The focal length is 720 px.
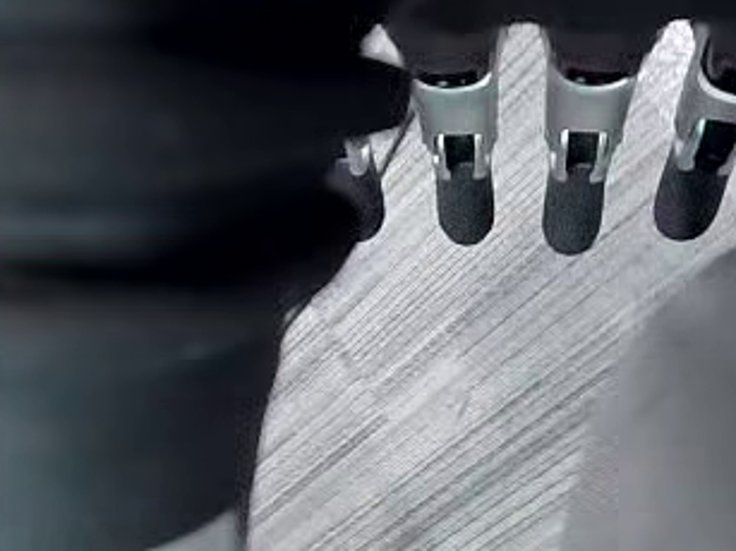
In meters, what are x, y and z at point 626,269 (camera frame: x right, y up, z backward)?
(0.222, 0.006, -0.603)

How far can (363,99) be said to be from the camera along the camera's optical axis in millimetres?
62

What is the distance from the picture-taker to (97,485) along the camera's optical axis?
6.2 cm

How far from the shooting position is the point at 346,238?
0.218ft

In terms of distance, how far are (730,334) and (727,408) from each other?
0.91 inches

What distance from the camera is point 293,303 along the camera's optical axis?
0.206 feet

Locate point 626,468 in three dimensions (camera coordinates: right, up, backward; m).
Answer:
(0.051, -0.038, -0.136)

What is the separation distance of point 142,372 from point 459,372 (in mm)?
656

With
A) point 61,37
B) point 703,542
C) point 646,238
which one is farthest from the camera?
point 646,238

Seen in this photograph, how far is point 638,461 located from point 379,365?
0.618 m

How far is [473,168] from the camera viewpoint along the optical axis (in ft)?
0.529

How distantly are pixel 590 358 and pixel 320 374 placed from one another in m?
0.303

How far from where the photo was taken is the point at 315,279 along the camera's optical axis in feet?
0.208

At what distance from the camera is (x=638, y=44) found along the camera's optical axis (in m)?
0.116

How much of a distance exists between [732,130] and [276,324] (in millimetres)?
104

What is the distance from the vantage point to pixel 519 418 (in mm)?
668

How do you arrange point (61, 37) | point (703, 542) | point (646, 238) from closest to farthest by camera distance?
point (61, 37) → point (703, 542) → point (646, 238)

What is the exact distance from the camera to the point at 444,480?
719mm

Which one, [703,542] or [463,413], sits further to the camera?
[463,413]

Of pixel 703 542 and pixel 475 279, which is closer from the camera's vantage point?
pixel 703 542

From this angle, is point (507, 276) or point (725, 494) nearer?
point (725, 494)

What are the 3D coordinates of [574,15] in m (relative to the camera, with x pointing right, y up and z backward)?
(0.025, 0.031, -0.088)
